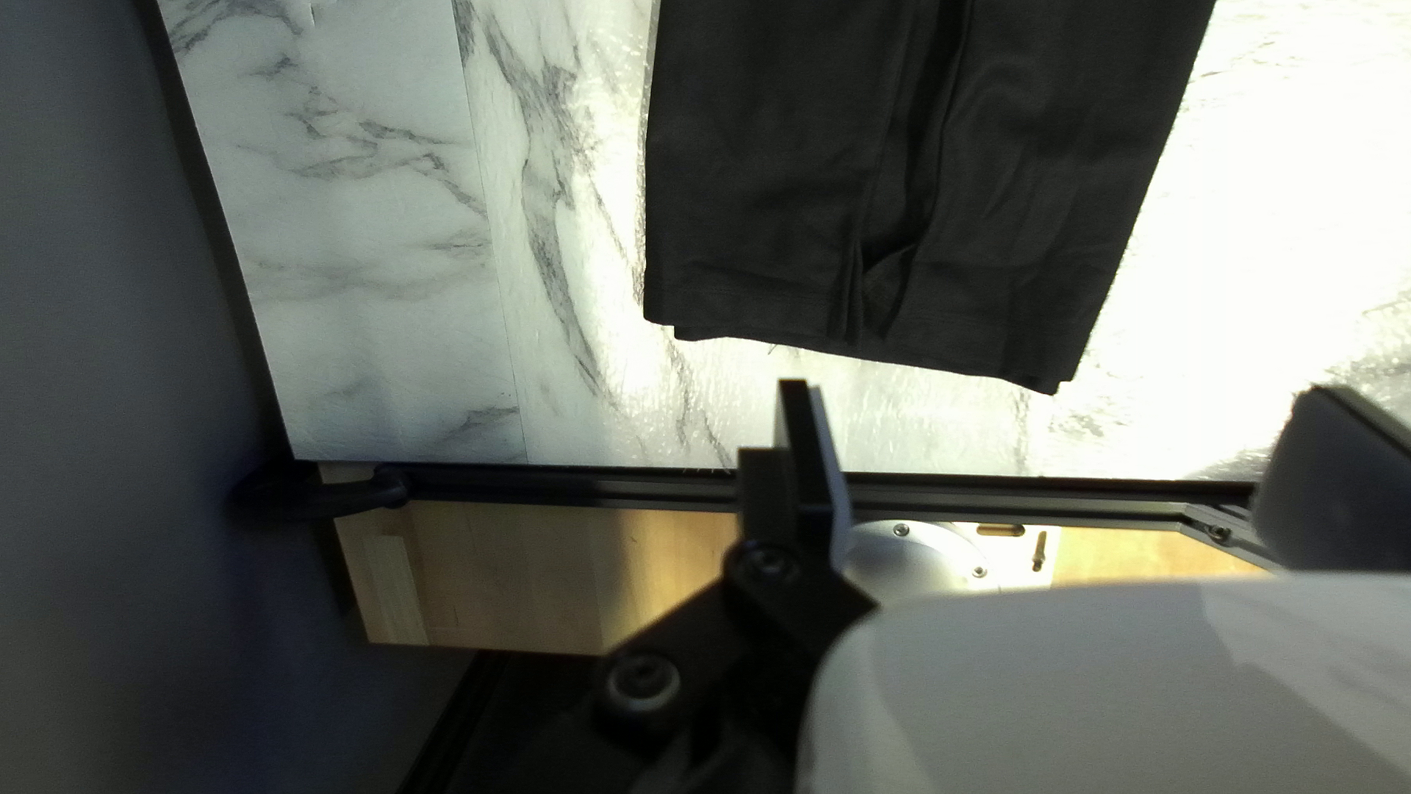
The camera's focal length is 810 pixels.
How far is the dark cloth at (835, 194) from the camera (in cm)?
38.6
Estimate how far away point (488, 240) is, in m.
0.443
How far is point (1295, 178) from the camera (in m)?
0.378
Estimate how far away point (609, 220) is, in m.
0.430
